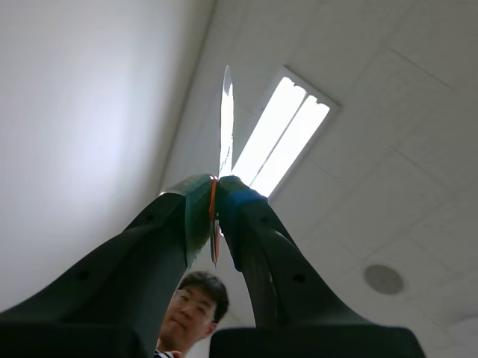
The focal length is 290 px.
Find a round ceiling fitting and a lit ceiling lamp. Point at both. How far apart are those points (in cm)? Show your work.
Round ceiling fitting: pixel (383, 279), depth ≈ 155.3 cm
Lit ceiling lamp: pixel (284, 138), depth ≈ 149.6 cm
Offset across the image ≈ 92.4 cm
Depth offset = 155.3 - 149.6 = 5.7 cm
Straight-line distance = sqrt(offset across the image^2 + depth offset^2) = sqrt(92.4^2 + 5.7^2) = 92.6 cm
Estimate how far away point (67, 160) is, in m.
1.248
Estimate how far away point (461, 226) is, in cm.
121.3
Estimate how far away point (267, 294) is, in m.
0.070
